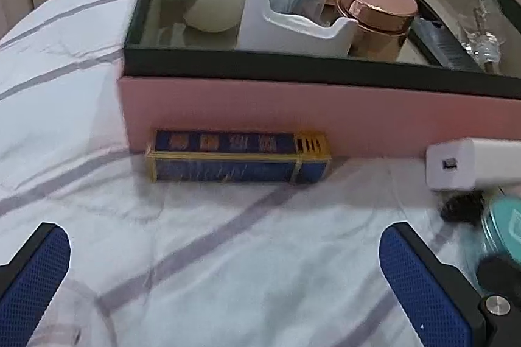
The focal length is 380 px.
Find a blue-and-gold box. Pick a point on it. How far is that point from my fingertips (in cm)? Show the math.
Where the fingertips would meet: at (220, 215), depth ≈ 13.1 cm
Blue-and-gold box: at (238, 157), depth ≈ 15.6 cm
Ahead = object depth - fingertip depth = 15.6 - 13.1 = 2.5 cm
Right of the fingertips ≈ 0.7 cm
Down from the fingertips ≈ -1.8 cm
Total distance = sqrt(ahead^2 + right^2 + down^2) = sqrt(2.5^2 + 0.7^2 + (-1.8)^2) = 3.2 cm
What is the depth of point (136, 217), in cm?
14.8
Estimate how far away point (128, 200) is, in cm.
15.3
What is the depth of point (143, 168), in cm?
16.5
